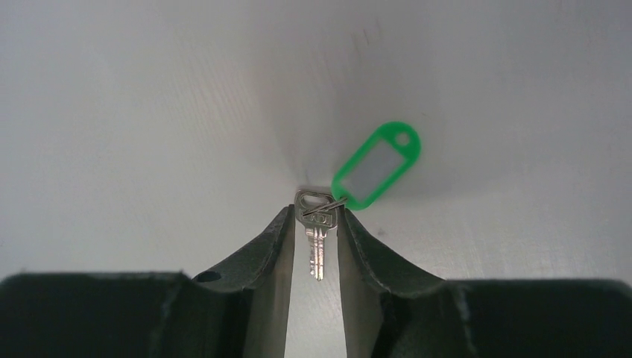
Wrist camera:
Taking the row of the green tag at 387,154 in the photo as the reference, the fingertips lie below it.
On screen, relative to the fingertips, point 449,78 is higher.
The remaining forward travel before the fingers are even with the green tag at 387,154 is 0.02 m.
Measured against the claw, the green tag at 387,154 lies right.
